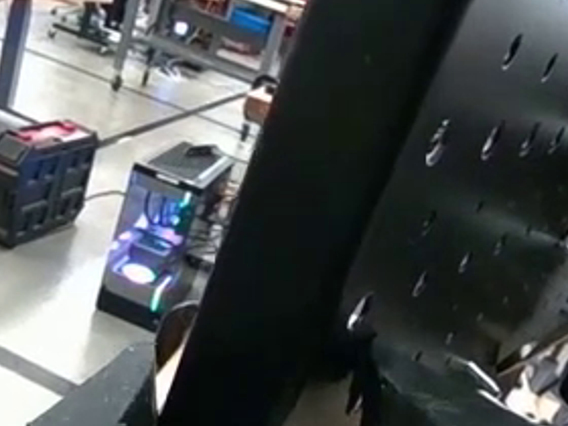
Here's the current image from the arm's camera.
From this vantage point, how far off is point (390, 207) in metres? It's 0.09m away.
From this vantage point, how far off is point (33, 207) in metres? It's 2.19m away.
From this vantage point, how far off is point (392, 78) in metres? It's 0.08m away.
